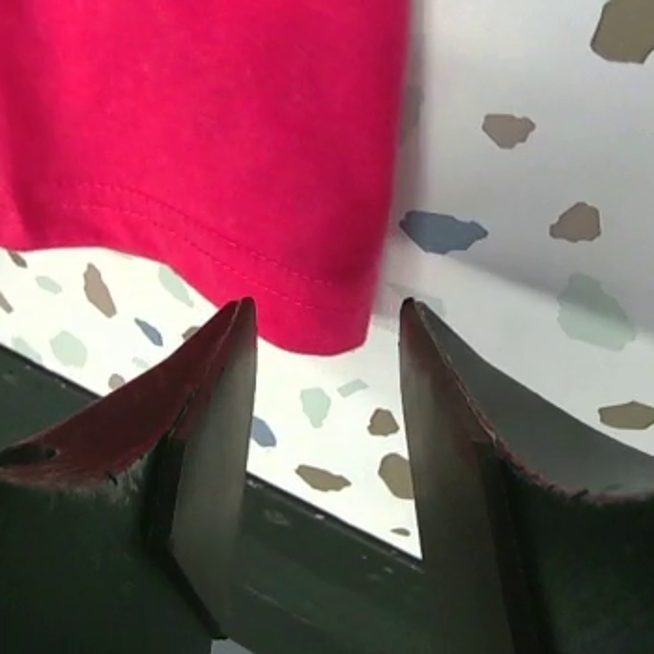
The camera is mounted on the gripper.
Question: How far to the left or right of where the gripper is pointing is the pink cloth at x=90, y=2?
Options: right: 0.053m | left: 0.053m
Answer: left: 0.053m

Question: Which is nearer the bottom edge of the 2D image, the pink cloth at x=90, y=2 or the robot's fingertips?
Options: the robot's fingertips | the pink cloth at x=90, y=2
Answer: the robot's fingertips

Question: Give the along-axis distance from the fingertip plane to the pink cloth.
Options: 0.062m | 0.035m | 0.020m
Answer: 0.062m

